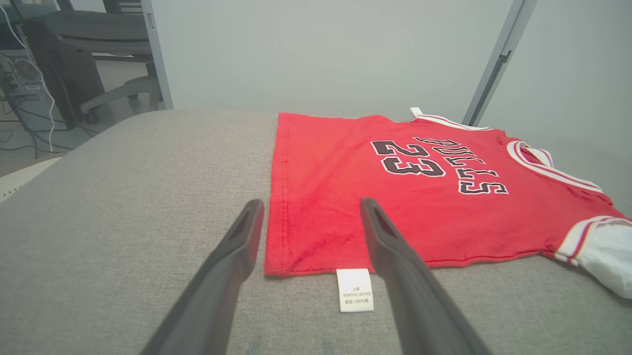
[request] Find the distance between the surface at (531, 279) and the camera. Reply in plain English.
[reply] The estimated depth of the surface at (531, 279) from the camera is 207mm.
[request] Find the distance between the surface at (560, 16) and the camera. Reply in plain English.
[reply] The estimated depth of the surface at (560, 16) from the camera is 616mm.
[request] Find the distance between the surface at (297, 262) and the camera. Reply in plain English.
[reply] The estimated depth of the surface at (297, 262) from the camera is 199mm.
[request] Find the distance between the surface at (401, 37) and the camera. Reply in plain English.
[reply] The estimated depth of the surface at (401, 37) from the camera is 637mm.
